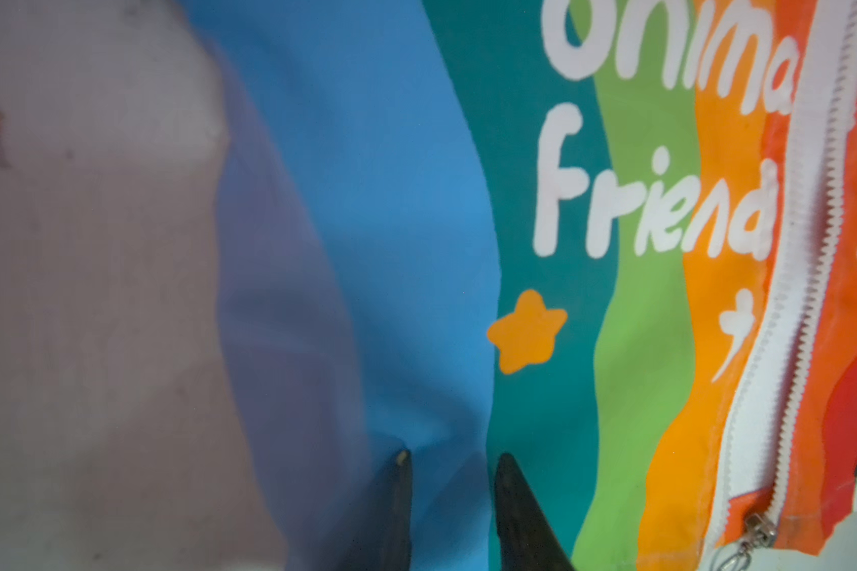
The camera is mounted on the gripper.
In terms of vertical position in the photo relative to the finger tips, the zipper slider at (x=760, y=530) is further down.
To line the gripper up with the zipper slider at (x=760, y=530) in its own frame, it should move 14.9cm right and 8.5cm down.
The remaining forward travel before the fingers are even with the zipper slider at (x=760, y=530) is 3.1cm.
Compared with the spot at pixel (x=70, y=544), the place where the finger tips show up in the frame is higher.
